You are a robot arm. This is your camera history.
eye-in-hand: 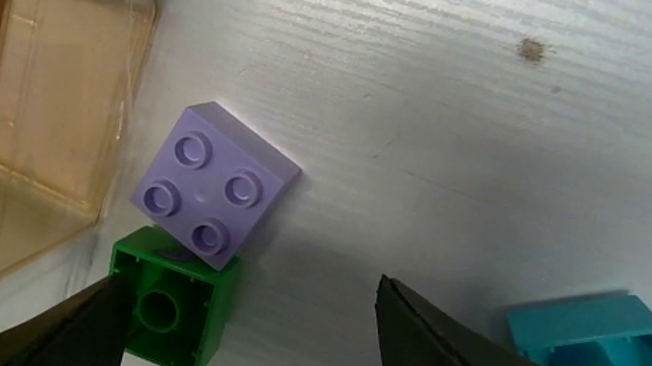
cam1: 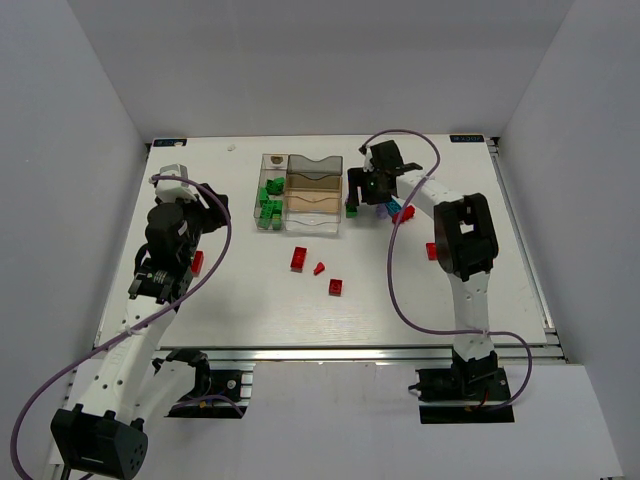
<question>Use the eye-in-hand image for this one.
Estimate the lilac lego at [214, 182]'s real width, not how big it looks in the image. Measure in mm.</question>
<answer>32 millimetres</answer>
